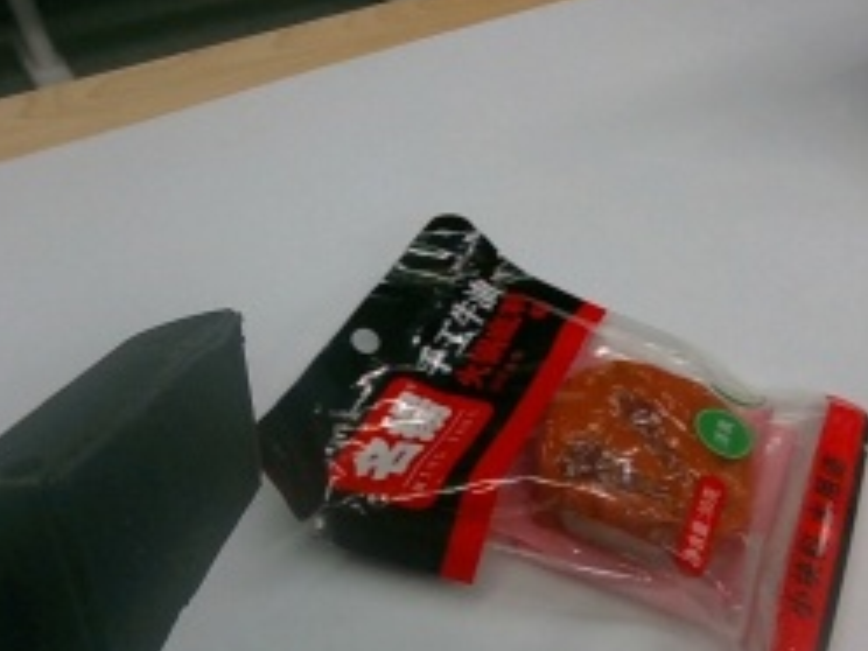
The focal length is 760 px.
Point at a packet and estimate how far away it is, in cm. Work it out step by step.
Location: (498, 421)
Opposite edges: (328, 348), (837, 590)
Size in the image = sqrt((837 - 328)^2 + (590 - 348)^2) = 564 px
Actual size ≈ 15.2 cm
Distance from the camera = focal length * actual size / size in the image = 760 * 15.2 / 564 = 20.5 cm
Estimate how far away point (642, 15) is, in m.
0.413
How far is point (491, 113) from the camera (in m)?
0.336
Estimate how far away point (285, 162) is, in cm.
29.7
